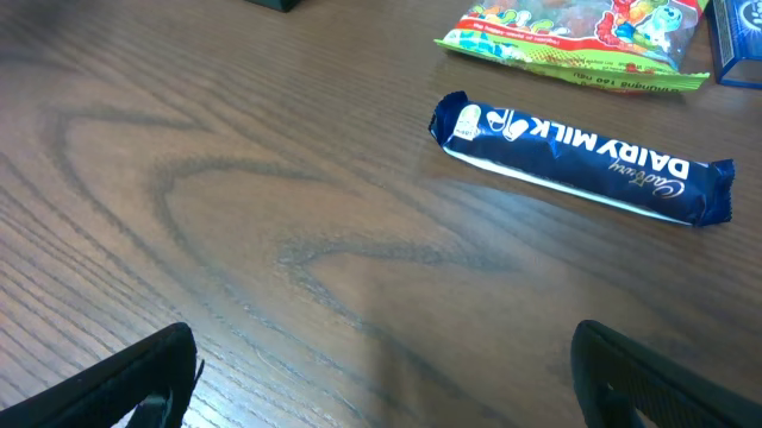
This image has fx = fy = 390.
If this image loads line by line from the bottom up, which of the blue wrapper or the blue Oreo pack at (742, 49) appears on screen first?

the blue wrapper

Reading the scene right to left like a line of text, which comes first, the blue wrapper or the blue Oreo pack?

the blue Oreo pack

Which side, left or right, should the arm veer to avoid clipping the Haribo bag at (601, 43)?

left

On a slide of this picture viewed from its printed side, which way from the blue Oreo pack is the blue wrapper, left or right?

left

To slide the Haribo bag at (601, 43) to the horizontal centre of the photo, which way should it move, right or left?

left

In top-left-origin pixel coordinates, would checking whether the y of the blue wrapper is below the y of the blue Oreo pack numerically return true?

no

